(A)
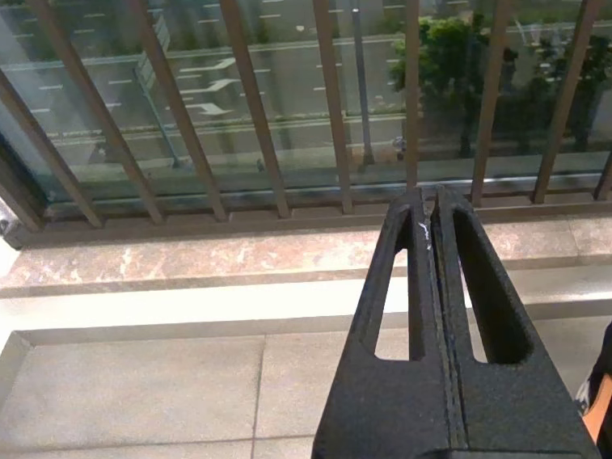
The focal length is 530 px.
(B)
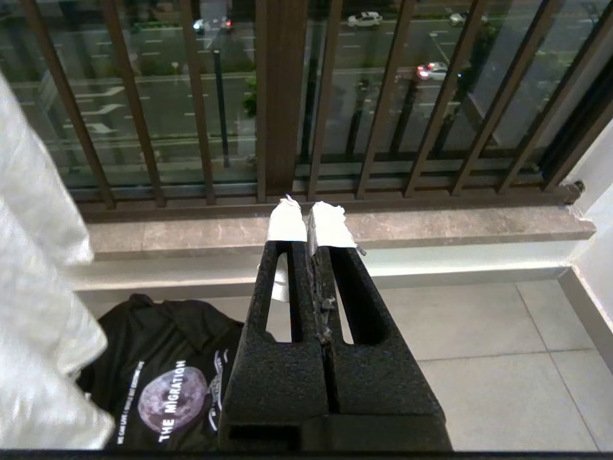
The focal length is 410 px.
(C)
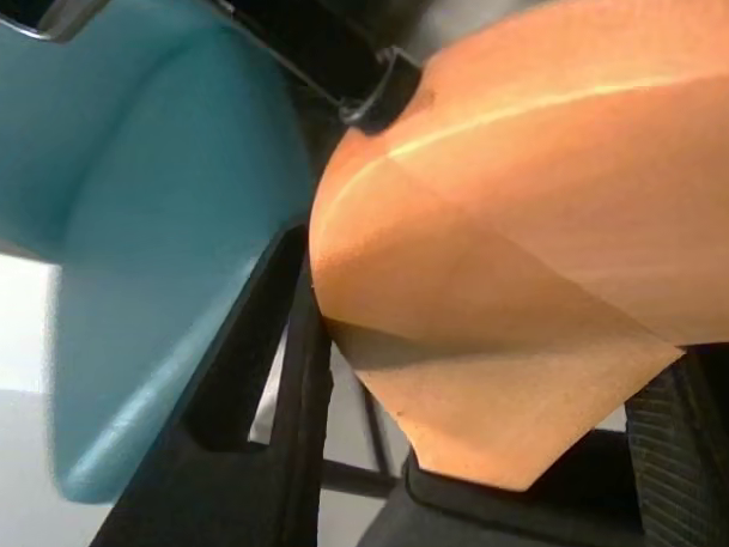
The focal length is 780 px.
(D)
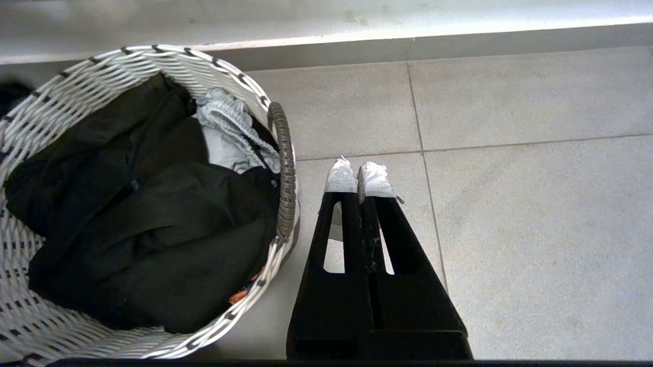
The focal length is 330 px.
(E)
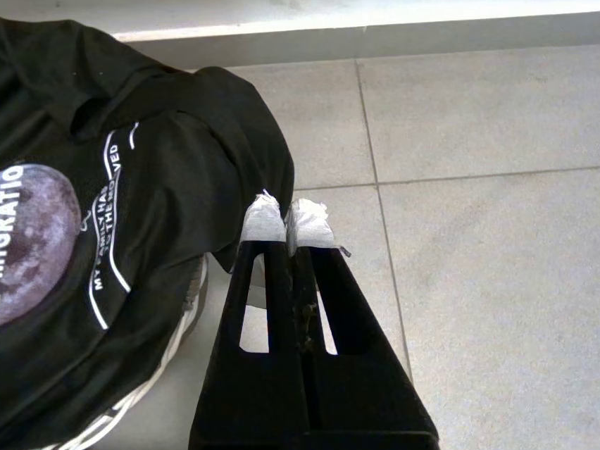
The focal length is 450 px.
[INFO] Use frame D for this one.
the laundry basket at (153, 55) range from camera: 37.9 cm.
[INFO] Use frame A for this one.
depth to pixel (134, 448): 115.2 cm.
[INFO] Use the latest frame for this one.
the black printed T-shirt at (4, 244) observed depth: 30.4 cm.
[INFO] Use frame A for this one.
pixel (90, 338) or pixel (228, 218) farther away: Pixel (90, 338).
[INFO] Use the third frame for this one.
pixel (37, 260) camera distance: 105.6 cm.
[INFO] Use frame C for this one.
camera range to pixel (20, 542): 121.8 cm.
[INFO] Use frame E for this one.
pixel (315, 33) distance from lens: 70.1 cm.
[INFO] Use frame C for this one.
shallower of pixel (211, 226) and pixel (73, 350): Pixel (211, 226).
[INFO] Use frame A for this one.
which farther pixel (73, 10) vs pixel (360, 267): Pixel (360, 267).
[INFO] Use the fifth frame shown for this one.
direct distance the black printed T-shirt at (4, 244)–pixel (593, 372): 70.7 cm.
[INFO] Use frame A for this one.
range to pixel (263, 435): 111.7 cm.
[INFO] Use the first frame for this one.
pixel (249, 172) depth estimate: 99.4 cm.
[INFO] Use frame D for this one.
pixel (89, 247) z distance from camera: 32.8 cm.
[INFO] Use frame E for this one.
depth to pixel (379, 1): 67.4 cm.
